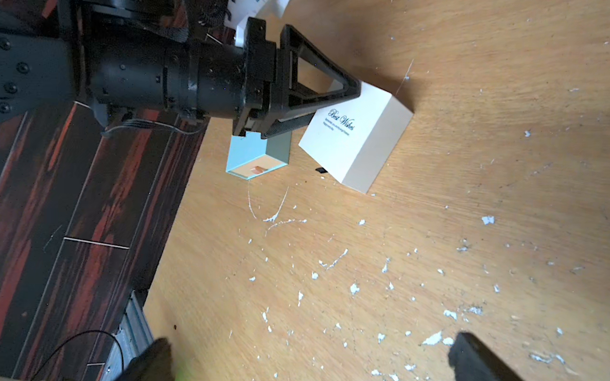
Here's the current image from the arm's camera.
In this picture, how far from the camera is pixel (524, 313), in inches?
I'd estimate 7.1 inches.

Give the pixel coordinates of a flat teal box.
(257, 160)

Q: distance between pixel (72, 147) and pixel (537, 273), in inches?
26.9 inches or so.

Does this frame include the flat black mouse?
no

